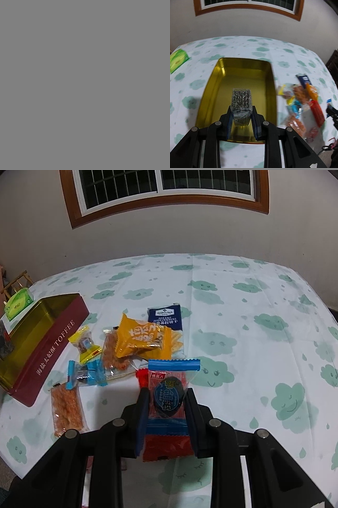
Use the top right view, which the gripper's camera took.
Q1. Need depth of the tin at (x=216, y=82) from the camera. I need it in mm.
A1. about 248 millimeters

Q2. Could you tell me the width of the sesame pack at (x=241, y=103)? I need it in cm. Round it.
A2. about 3 centimeters

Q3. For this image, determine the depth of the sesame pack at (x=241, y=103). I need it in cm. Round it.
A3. about 10 centimeters

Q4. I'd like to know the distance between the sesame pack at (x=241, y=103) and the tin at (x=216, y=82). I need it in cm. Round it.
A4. about 17 centimeters

